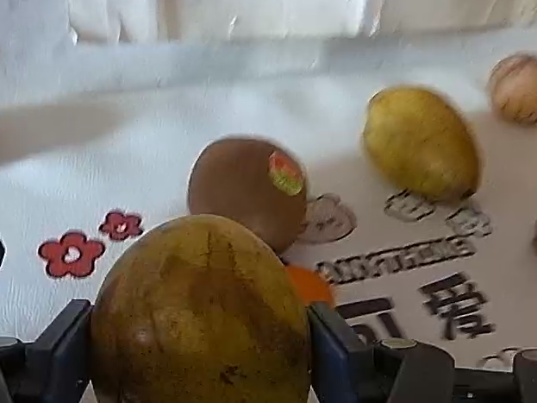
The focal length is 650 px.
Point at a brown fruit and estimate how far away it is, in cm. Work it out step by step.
Position in the image: (252, 183)
Endpoints: (196, 161), (306, 211)
Size in pixels = √((306 − 196)² + (211 − 161)²) = 121 px
Physical size ≈ 5.6 cm
Distance from the camera = focal length × physical size ÷ size in pixels = 650 × 5.6 ÷ 121 = 30.1 cm
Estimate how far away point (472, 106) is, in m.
0.407
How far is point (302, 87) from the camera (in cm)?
41.9
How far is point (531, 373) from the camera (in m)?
0.081
